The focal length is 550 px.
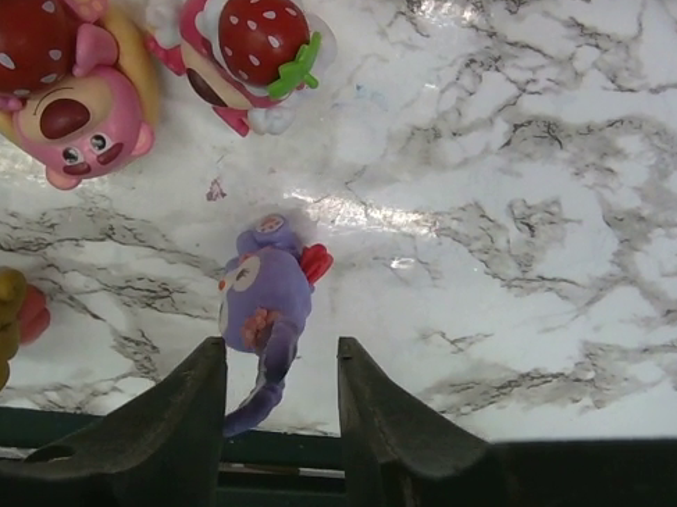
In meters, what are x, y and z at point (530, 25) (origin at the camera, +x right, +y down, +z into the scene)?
(0.070, -0.083, 0.206)

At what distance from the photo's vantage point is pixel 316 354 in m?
0.240

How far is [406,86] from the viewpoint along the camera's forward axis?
0.204m

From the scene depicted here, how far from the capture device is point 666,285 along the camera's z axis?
0.268 metres

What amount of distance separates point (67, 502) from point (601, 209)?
0.800ft

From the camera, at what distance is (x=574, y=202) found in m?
0.239

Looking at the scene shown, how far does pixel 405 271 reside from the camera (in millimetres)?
234

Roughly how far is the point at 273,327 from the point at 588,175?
159mm

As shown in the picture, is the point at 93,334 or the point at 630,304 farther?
the point at 630,304

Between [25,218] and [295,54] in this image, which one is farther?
[25,218]

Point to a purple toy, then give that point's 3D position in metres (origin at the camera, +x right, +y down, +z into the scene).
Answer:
(266, 291), at (-0.022, 0.011, 0.162)

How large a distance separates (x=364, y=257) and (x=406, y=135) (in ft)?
0.168

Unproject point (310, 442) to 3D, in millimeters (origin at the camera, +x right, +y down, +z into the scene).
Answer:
(-14, 91, 260)

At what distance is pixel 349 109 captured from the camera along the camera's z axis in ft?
0.665

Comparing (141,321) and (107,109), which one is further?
(141,321)

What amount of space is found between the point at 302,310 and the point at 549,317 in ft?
0.476

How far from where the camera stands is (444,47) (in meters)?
0.202

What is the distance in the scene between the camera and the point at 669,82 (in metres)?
0.228
